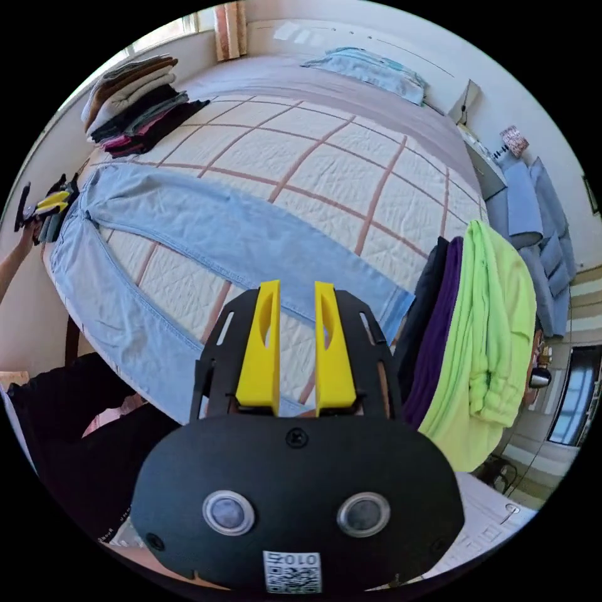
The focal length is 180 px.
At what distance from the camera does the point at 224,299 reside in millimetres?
325

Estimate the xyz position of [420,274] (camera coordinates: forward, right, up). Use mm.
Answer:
(349, 282, 70)

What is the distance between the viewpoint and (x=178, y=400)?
301 mm

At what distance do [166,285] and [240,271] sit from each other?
0.18 metres

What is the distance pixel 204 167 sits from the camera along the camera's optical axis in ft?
1.16

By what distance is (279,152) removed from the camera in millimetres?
370

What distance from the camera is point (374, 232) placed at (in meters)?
0.36

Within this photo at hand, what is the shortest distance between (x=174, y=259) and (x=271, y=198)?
260mm

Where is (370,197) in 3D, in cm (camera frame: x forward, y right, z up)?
(36.7, 17.5, 26.6)

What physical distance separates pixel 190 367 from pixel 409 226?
1.986ft

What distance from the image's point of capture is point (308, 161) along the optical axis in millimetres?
370

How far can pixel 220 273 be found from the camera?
0.33 metres

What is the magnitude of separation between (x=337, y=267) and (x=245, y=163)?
0.37m

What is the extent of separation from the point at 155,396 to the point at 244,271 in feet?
1.21

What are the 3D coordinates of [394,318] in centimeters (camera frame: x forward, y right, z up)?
(33.3, 19.8, -2.8)

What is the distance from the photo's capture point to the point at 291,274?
0.33 metres

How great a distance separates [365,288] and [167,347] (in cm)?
43.8

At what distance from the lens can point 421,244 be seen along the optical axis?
36.3 cm
